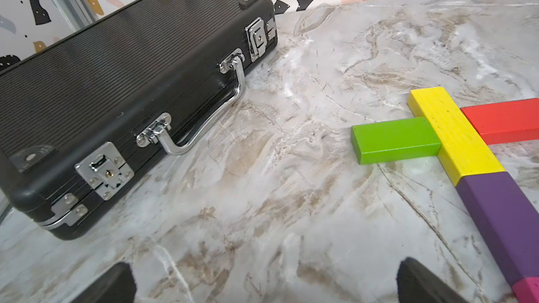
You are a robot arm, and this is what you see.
**Question:** For alignment with the purple block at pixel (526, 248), what lateral step should the arm take?
**Answer:** My estimate is 14.3 cm to the right.

**Question:** Along the approach axis only, how far from the fingertips to the purple block?
**Answer:** I'd say 3.8 cm.

